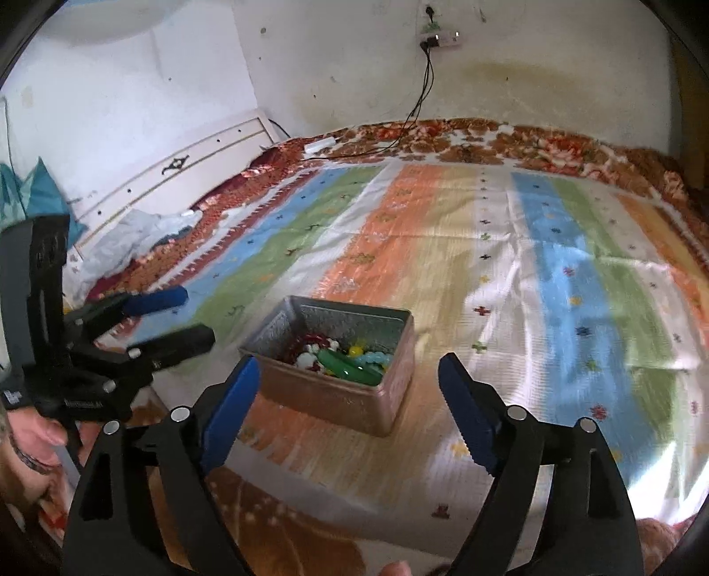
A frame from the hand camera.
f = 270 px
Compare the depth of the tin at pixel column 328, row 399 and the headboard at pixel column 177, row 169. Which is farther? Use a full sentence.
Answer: Between the tin at pixel column 328, row 399 and the headboard at pixel column 177, row 169, the one lying at greater depth is the headboard.
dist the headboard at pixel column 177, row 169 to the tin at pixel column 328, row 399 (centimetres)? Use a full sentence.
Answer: Taking depth into account, the headboard at pixel column 177, row 169 and the tin at pixel column 328, row 399 are 112.8cm apart.
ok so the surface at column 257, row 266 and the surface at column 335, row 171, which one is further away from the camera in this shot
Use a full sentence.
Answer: Of the surface at column 257, row 266 and the surface at column 335, row 171, the one with the larger depth is the surface at column 335, row 171.
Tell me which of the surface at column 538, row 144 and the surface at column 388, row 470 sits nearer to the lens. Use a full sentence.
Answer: In this photo, of the surface at column 538, row 144 and the surface at column 388, row 470, the one closer to the camera is the surface at column 388, row 470.
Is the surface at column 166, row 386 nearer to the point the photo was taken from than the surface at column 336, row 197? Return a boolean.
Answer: true
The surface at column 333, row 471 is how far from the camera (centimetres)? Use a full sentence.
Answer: The estimated depth of the surface at column 333, row 471 from the camera is 18.7cm.
